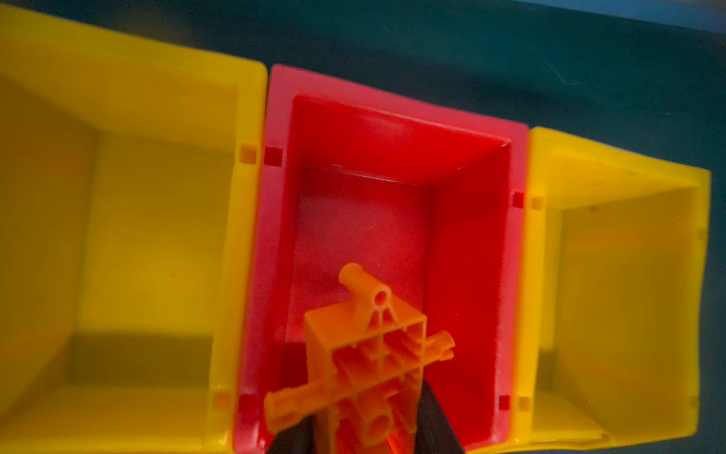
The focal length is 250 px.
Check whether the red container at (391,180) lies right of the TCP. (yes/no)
yes
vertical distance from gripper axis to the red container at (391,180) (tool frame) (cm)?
up 4.3 centimeters
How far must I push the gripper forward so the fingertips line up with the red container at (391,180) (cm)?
12.2 centimeters
